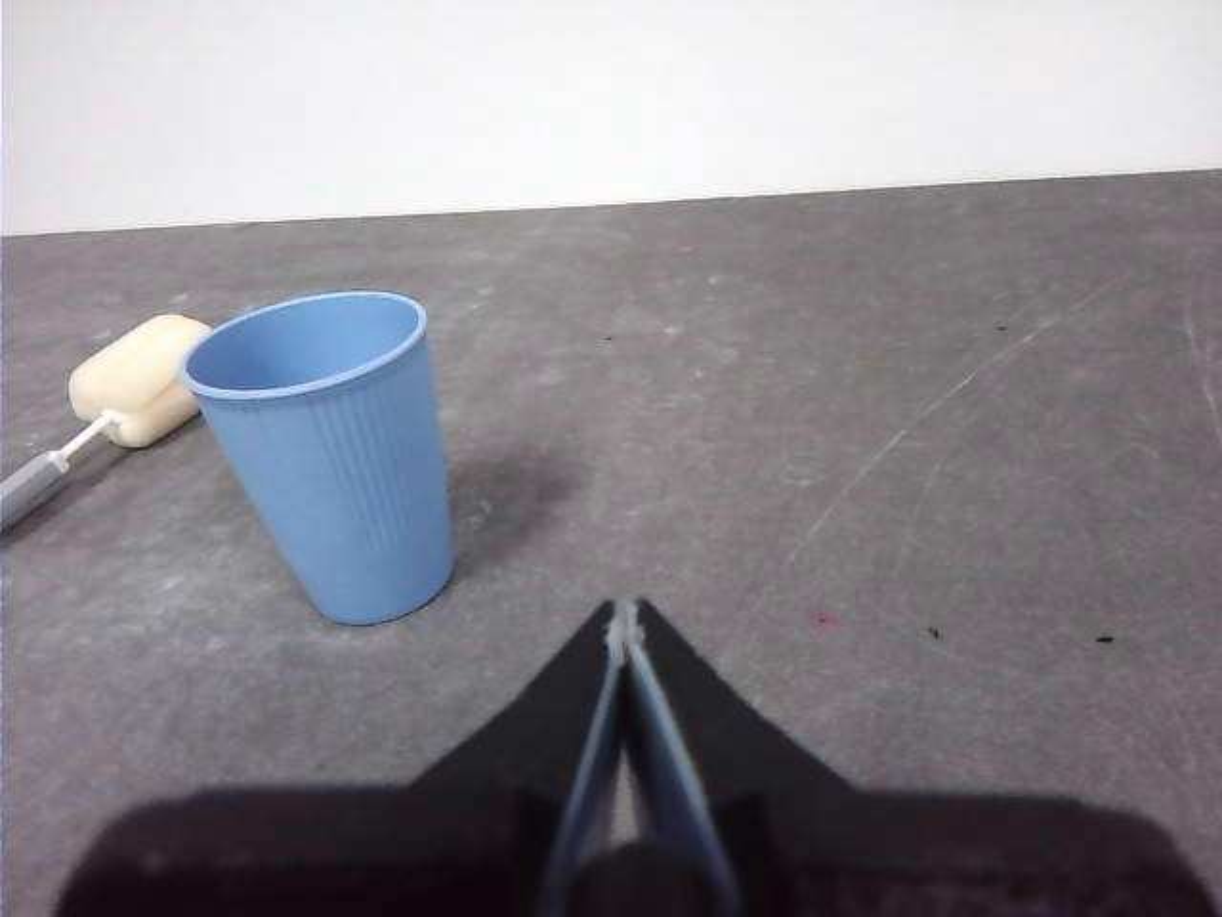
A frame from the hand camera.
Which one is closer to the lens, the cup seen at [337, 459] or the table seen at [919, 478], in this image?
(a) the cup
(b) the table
a
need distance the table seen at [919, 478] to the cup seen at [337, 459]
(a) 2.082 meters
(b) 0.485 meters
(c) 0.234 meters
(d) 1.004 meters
c
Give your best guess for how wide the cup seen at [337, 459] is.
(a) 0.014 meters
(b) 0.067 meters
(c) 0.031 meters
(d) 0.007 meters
b
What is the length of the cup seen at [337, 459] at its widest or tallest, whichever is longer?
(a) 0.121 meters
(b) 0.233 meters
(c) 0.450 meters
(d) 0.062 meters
a
